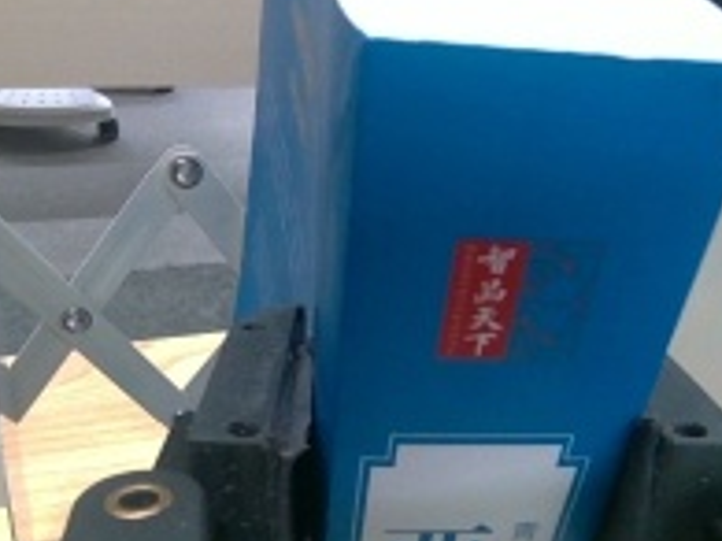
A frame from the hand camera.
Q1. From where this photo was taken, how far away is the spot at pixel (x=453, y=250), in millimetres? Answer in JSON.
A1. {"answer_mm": 65}

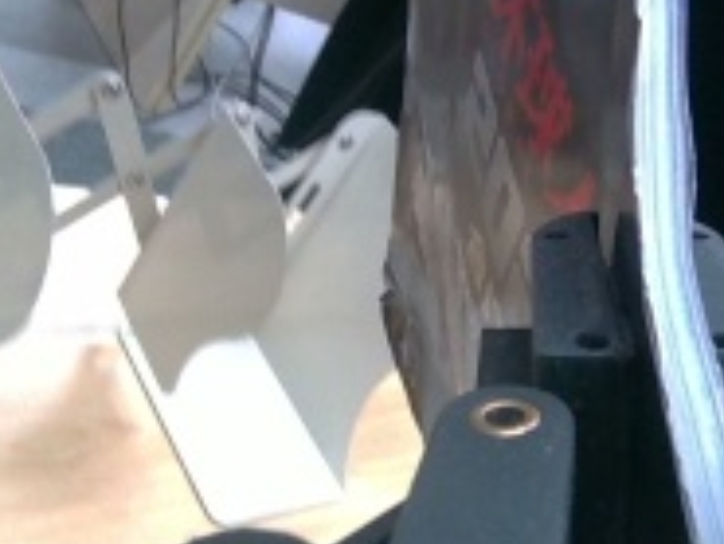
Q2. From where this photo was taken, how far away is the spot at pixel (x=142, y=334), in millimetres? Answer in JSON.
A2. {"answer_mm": 485}

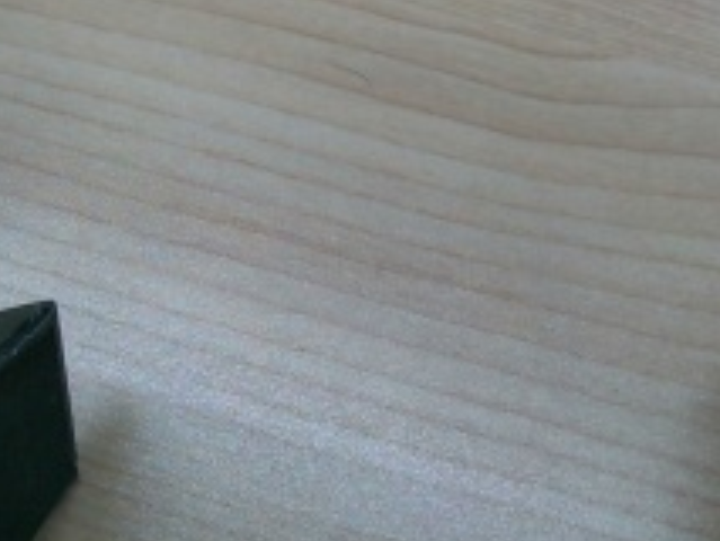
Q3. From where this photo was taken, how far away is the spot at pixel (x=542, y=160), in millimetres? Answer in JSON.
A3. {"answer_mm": 118}

